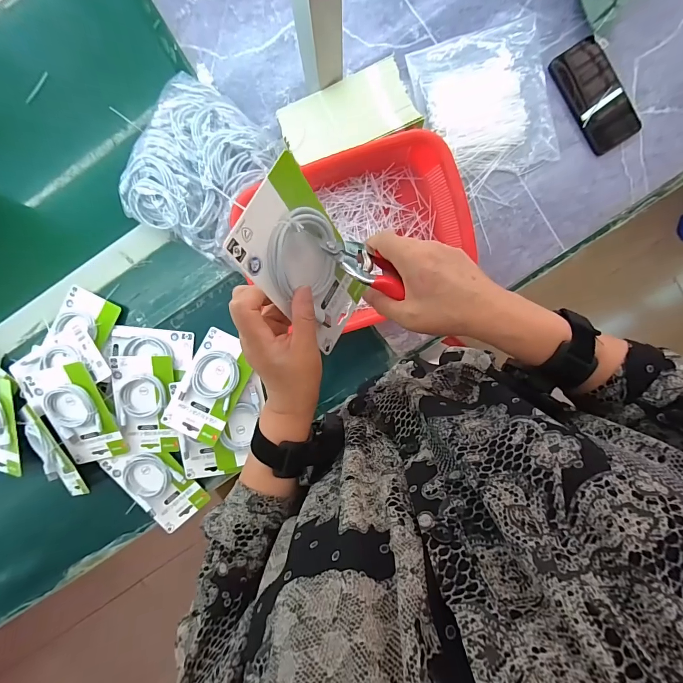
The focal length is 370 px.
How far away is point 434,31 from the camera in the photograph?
0.588m

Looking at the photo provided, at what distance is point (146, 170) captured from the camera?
55.6 centimetres

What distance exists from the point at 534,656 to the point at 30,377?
74.5cm

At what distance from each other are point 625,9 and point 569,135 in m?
0.209

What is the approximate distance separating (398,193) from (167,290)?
42.9cm

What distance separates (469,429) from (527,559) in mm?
93

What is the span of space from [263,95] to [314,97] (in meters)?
0.157

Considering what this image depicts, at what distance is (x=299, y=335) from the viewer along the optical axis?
1.054 feet

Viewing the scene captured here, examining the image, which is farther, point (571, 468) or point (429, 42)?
point (429, 42)

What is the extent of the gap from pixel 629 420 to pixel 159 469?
699 millimetres

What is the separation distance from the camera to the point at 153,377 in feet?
2.087

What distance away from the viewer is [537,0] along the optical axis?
0.572m

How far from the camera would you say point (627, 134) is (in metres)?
0.586

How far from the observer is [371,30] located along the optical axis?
59.2 centimetres

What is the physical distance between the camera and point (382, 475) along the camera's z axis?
28.1 cm

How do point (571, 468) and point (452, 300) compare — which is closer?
point (571, 468)

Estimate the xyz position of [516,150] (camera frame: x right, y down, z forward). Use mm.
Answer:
(286, -313, 591)

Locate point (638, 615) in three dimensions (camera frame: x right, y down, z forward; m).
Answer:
(0.122, 0.112, 0.152)

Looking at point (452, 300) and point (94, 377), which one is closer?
point (452, 300)

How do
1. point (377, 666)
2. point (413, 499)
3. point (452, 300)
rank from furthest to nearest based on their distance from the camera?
point (452, 300) → point (413, 499) → point (377, 666)

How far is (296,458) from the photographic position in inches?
13.64

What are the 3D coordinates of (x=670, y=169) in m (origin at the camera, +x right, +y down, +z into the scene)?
(0.548, -0.287, 0.599)

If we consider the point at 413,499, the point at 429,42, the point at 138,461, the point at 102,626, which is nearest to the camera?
the point at 413,499
